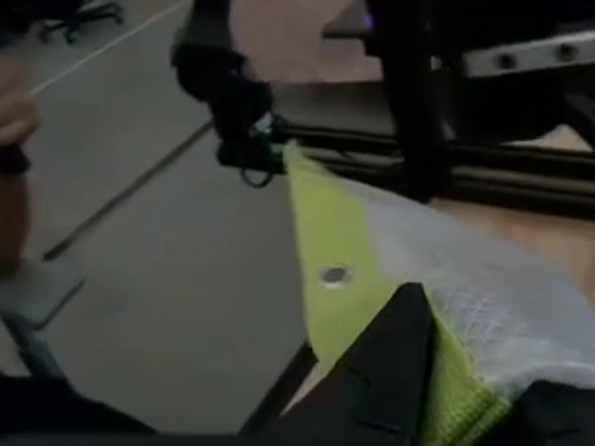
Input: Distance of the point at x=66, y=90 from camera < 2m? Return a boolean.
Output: False
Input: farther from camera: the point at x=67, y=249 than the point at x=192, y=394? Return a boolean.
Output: True
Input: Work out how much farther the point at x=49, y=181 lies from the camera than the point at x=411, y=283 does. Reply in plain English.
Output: The point at x=49, y=181 is 2.8m farther back.
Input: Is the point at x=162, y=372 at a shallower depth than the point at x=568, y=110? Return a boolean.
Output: False
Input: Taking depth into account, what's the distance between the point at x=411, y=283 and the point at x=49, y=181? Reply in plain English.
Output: The distance is about 3.0m.
